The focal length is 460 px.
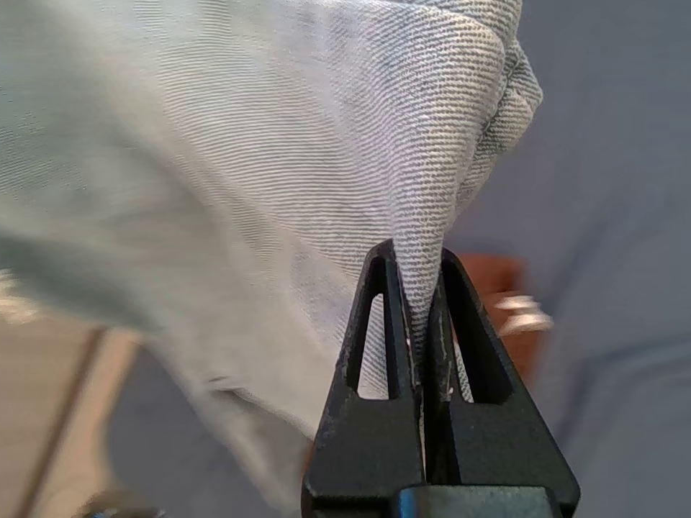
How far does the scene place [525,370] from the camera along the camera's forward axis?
0.409 m

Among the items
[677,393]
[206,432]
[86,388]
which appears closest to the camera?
[677,393]

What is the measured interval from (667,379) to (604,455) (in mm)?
83

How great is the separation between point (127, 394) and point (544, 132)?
627mm

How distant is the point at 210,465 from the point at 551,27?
2.126 feet

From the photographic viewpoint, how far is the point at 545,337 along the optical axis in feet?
1.371

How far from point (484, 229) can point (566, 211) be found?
3.19 inches

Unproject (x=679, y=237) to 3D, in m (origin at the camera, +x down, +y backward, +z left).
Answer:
(-0.019, -0.395, -0.300)

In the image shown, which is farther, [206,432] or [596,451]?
[206,432]

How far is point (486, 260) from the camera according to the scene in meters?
0.454

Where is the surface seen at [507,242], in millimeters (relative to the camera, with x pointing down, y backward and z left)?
(-16, -458, -165)

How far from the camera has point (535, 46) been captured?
1.658 feet

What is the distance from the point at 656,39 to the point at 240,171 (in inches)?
19.15

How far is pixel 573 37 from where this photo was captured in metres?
0.491

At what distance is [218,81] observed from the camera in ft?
0.605

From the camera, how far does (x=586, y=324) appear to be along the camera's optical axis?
40.7cm

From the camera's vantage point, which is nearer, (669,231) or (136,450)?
(669,231)

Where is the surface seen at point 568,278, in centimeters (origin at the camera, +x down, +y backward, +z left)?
(1.9, -42.5, -21.2)

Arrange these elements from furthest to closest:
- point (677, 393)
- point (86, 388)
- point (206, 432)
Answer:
point (86, 388) > point (206, 432) > point (677, 393)

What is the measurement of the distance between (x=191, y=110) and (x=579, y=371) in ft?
1.232

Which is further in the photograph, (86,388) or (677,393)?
(86,388)

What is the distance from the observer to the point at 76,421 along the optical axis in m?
1.410

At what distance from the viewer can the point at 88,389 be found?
1434 millimetres
